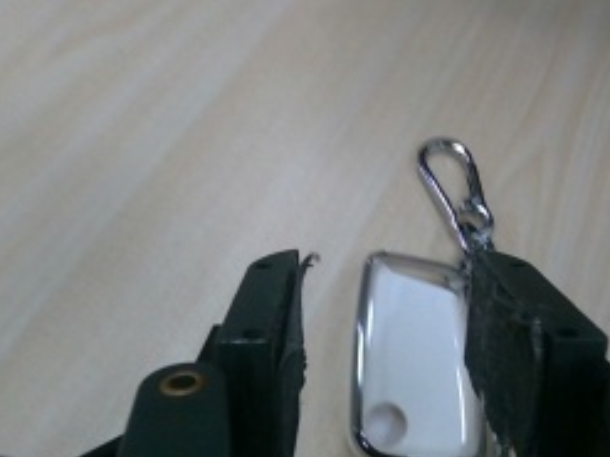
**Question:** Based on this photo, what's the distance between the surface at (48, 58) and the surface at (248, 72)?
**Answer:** Best guess: 8.3 cm.

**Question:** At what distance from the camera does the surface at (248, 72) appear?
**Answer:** It's 22.9 cm away.

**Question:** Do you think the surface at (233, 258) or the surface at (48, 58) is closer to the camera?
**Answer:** That's the surface at (233, 258).

